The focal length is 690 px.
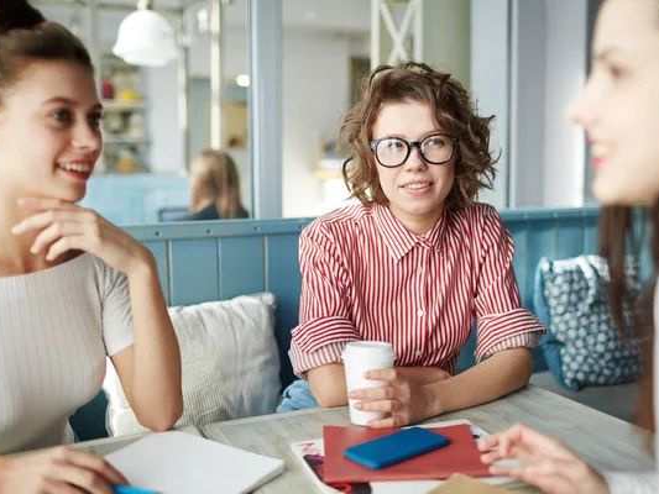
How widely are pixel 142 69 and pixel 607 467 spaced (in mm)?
7111

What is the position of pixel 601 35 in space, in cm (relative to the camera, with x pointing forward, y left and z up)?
(67, -27, 21)

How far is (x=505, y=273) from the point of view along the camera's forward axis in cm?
158

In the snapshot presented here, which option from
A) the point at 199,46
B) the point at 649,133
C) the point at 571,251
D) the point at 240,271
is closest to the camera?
the point at 649,133

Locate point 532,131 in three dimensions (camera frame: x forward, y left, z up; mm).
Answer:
(3040, -897, 511)

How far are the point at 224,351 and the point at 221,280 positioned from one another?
0.27m

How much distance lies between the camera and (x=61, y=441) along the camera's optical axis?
124 cm

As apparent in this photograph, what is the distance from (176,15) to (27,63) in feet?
20.6

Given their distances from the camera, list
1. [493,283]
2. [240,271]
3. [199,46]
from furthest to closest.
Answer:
[199,46] → [240,271] → [493,283]

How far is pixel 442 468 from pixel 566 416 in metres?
0.37

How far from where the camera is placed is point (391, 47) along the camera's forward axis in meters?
3.29

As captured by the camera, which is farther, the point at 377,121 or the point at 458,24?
the point at 458,24

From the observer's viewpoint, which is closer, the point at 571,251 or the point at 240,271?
the point at 240,271

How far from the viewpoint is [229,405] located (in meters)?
1.84

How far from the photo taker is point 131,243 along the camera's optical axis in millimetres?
1128

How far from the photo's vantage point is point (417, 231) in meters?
1.58

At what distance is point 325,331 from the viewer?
1391mm

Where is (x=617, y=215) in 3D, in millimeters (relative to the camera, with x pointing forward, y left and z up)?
(804, -337, 37)

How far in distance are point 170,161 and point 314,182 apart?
15.0 feet

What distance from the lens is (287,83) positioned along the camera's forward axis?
2.94 m

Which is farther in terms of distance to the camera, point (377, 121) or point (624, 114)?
point (377, 121)

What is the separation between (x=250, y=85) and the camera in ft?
7.40

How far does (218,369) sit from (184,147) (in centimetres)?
586
